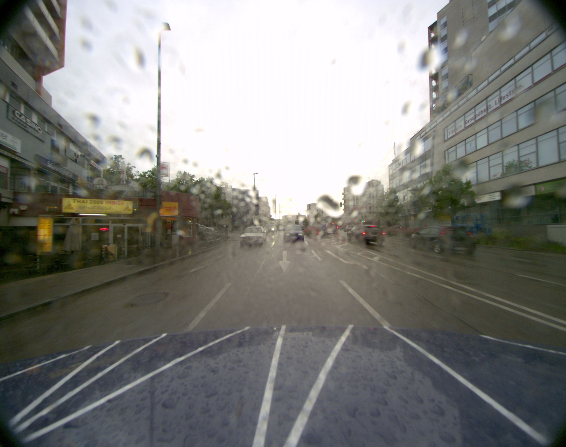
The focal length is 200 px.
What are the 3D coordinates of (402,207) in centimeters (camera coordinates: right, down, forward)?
(2383, -366, 4003)

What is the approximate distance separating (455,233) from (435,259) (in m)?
1.82

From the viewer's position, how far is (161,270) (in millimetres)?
7533

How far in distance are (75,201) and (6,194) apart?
7.87ft

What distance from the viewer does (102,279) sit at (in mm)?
6032

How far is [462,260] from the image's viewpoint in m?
8.81

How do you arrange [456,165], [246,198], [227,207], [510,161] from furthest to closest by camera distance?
[246,198]
[227,207]
[456,165]
[510,161]

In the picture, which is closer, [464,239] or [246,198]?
[464,239]

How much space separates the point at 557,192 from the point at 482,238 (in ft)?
63.6

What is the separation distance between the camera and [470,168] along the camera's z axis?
2663 cm

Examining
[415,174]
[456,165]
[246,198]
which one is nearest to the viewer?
[456,165]

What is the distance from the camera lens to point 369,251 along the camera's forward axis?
11.6 meters

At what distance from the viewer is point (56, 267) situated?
1065 cm

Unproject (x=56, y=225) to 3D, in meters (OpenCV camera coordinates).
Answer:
(-12.84, -0.02, 11.21)

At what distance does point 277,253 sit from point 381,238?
701cm

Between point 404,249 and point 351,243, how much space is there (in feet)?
12.6

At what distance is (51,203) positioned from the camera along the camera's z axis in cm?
1054

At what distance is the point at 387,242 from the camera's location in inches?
504

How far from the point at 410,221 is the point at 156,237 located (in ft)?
158

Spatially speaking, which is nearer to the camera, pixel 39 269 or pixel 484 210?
pixel 39 269

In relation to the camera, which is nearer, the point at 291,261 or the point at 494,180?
the point at 291,261

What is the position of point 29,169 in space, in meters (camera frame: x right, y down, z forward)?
(-17.44, -3.84, 13.62)

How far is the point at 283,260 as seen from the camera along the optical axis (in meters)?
8.91
